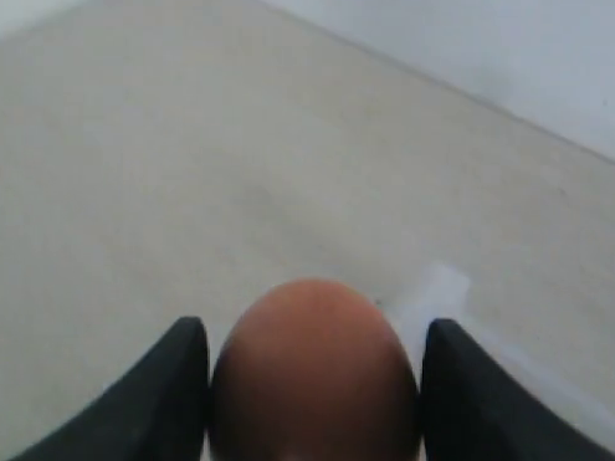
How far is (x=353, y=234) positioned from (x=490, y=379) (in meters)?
0.360

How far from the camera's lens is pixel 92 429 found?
81 mm

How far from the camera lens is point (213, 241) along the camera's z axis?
1.525 feet

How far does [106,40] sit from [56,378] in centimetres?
45.4

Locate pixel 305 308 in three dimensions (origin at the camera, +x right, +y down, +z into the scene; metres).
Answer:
(0.000, 0.015, 0.115)

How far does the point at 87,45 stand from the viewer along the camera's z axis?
70.6cm

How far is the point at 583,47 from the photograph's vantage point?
408 mm

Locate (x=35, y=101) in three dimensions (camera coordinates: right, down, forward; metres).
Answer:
(-0.280, -0.133, 0.635)

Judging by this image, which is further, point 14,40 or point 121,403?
point 14,40

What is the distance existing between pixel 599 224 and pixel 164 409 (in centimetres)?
41.1

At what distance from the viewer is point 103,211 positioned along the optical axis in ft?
1.653

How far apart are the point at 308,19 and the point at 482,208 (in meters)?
0.278

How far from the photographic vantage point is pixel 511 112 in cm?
49.4

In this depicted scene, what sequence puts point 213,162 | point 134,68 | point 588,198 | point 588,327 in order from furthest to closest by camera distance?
1. point 134,68
2. point 213,162
3. point 588,198
4. point 588,327

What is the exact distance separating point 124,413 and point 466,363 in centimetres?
5.2

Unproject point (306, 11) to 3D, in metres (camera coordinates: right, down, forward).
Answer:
(-0.001, -0.218, 0.602)

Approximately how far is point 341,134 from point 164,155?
0.519 feet

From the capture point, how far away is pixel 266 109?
0.579 m

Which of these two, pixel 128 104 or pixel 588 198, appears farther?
pixel 128 104

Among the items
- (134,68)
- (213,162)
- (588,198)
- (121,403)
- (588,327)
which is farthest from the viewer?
(134,68)

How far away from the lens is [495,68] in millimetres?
474

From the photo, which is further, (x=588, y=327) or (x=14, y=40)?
(x=14, y=40)

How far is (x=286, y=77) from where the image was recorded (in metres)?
0.614
